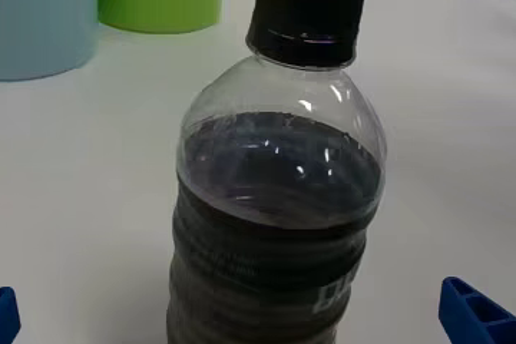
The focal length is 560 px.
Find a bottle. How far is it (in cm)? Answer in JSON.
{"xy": [280, 181], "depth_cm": 16.1}
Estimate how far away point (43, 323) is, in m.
0.269
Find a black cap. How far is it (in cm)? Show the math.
Position in the image: (294, 12)
Endpoints: (255, 5), (358, 23)
Size in pixels = √((358 - 255)² + (23 - 5)²) = 105 px
Actual size ≈ 2.9 cm
Distance = focal length · actual size / size in pixels = 560 · 2.9 / 105 = 15.5 cm
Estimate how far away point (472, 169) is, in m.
0.417
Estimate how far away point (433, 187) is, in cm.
39.3
